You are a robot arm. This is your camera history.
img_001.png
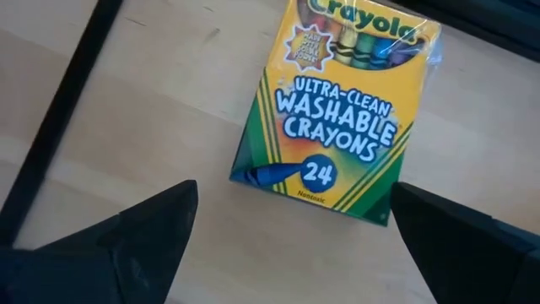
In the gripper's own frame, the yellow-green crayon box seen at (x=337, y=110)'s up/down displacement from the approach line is 3.1 cm up.
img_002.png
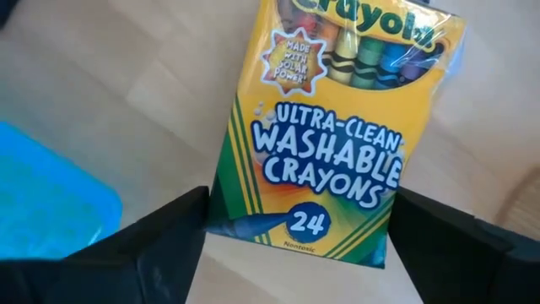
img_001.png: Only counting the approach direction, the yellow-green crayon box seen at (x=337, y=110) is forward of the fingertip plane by 2.2 cm.
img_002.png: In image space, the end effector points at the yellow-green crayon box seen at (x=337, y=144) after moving up.
